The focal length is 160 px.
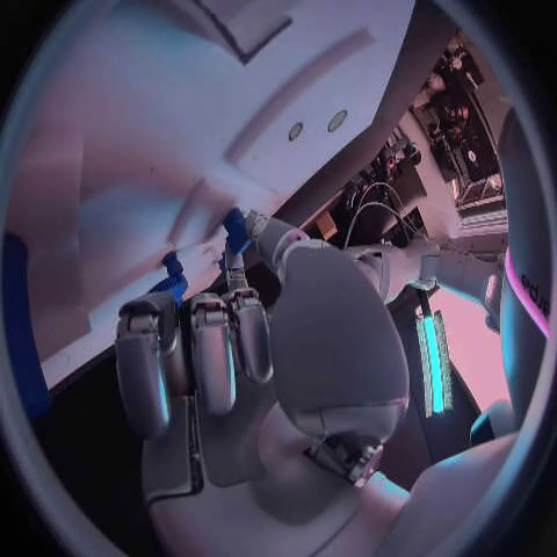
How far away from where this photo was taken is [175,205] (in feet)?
0.265

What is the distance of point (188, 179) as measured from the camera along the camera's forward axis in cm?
7.2

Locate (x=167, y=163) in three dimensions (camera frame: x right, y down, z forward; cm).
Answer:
(-4.9, -4.2, 5.5)

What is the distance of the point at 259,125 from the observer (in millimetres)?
71

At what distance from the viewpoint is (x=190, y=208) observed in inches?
3.58

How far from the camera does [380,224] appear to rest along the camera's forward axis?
3.963 ft

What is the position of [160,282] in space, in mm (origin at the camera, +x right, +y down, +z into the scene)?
(-120, 4, 141)

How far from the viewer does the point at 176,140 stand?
0.050m

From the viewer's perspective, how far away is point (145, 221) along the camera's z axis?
0.069 meters

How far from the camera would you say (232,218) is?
0.128 m

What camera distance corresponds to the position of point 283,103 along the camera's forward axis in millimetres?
64

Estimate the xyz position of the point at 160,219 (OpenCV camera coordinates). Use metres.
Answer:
(-0.070, -0.029, 0.079)
